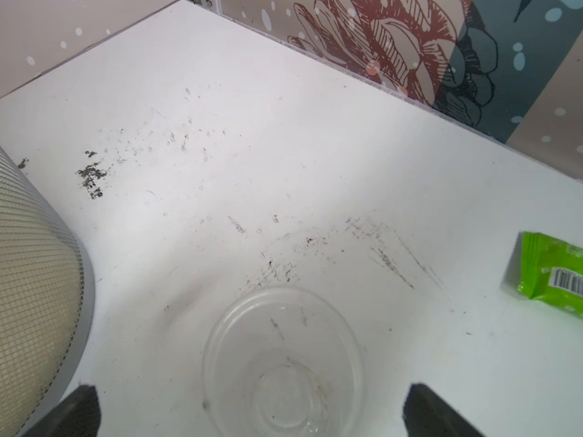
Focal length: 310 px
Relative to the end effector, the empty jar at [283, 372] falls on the right.
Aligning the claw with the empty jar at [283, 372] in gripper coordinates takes 0.8 inches to the right and 3.4 inches down.
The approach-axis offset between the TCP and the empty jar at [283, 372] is 3.1 inches.
